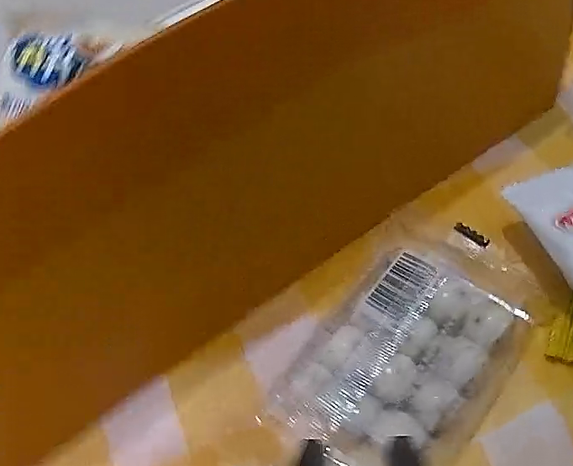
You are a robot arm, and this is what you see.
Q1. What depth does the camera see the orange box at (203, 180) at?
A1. ~6.8 in

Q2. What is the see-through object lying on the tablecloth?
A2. It is a clear plastic packet holding rows of small, round white pieces.

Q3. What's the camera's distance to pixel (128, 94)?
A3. ~5.6 in

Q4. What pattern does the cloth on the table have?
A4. It has a yellow and white checked pattern.

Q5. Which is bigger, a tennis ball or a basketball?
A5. A basketball

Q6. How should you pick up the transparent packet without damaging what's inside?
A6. Grip it gently by its edges or sealed end so you don't squash the contents.

